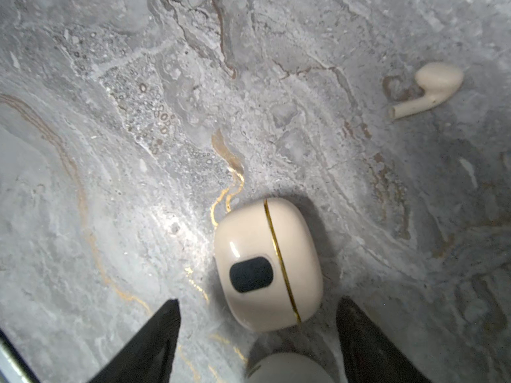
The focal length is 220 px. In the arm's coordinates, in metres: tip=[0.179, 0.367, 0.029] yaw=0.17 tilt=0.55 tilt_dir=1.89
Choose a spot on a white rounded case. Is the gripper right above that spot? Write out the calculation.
White rounded case: pixel (288, 371)
Spot straight below the gripper: (261, 313)
Gap right in the image ≈ 0.012 m
Gap up in the image ≈ -0.024 m
Image right, in the arm's axes = (cos(yaw), sin(yaw)) = (cos(0.17), sin(0.17)) = (0.986, 0.169)
Image up, in the arm's axes = (-sin(yaw), cos(yaw)) = (-0.169, 0.986)
Move = gap right × image right + gap up × image up = 0.012 × (0.986, 0.169) + (-0.024) × (-0.169, 0.986) = (0.016, -0.022) m
Goal = tip + move = (0.179, 0.367) + (0.016, -0.022) = (0.195, 0.345) m
Distance to move = √(0.016² + (-0.022)²) = 0.027 m
Lined up (within 0.02 m)? 0.027 ≥ 0.02, so no
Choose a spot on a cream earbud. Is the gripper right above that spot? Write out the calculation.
Cream earbud: pixel (432, 89)
Spot straight below the gripper: (261, 313)
Gap right in the image ≈ 0.080 m
Gap up in the image ≈ 0.094 m
Image right, in the arm's axes = (cos(yaw), sin(yaw)) = (cos(0.17), sin(0.17)) = (0.986, 0.169)
Image up, in the arm's axes = (-sin(yaw), cos(yaw)) = (-0.169, 0.986)
Move = gap right × image right + gap up × image up = 0.080 × (0.986, 0.169) + 0.094 × (-0.169, 0.986) = (0.063, 0.106) m
Goal = tip + move = (0.179, 0.367) + (0.063, 0.106) = (0.242, 0.473) m
Distance to move = √(0.063² + 0.106²) = 0.123 m
Lined up (within 0.02 m)? 0.123 ≥ 0.02, so no
